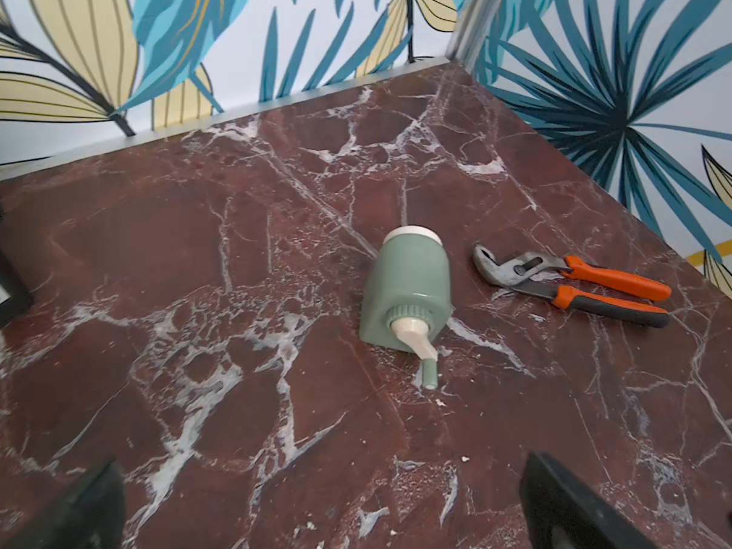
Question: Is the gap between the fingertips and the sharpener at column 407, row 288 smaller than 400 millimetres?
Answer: Yes

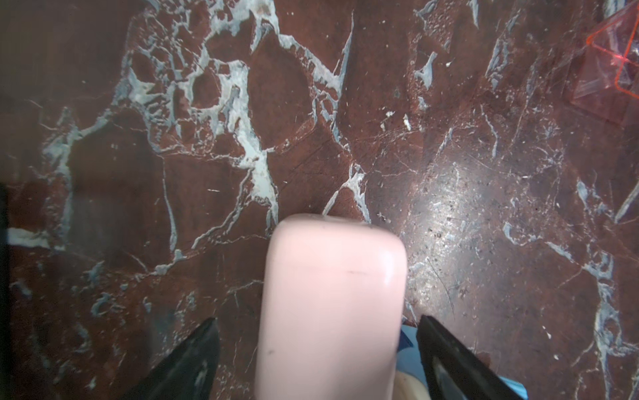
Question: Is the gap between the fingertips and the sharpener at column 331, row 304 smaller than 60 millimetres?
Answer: Yes

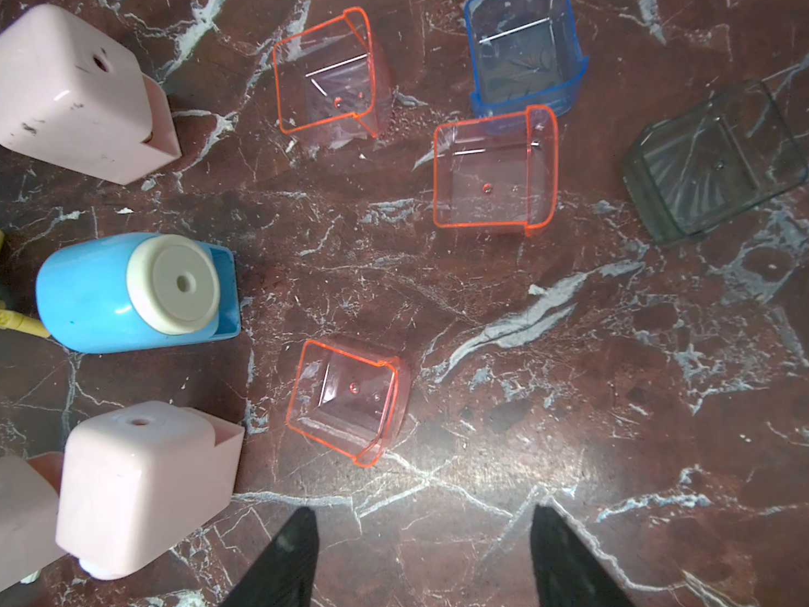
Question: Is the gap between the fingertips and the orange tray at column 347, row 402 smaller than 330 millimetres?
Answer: Yes

